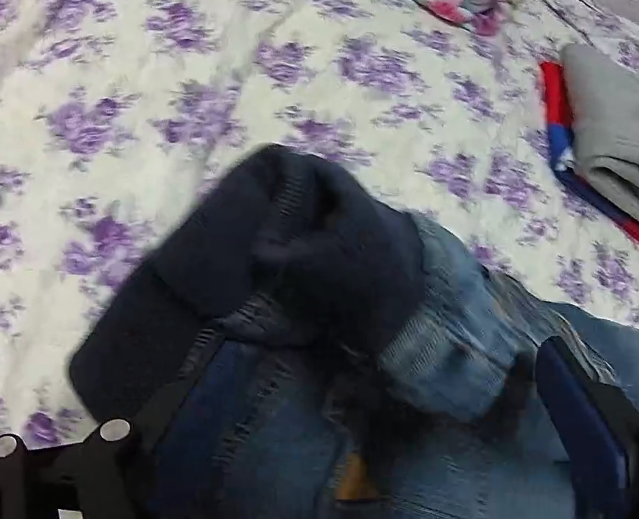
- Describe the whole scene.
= A crumpled blue denim garment with a dark, stretchy-looking section lies on a white cloth printed with purple flowers. Dark gripper parts reach in from the bottom left and the right. Folded grey fabric and red, blue and white fabric sit near the right edge, with a bit of pinkish-red patterned material at the top.
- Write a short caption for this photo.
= A gripper works over rumpled denim on a purple floral sheet.
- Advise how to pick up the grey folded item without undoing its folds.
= Support it from underneath, keeping it level.
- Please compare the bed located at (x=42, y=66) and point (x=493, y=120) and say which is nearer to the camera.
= bed located at (x=42, y=66)
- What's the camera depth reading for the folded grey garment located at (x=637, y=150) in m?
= 0.324
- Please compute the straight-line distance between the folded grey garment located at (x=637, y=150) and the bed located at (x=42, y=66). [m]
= 0.489
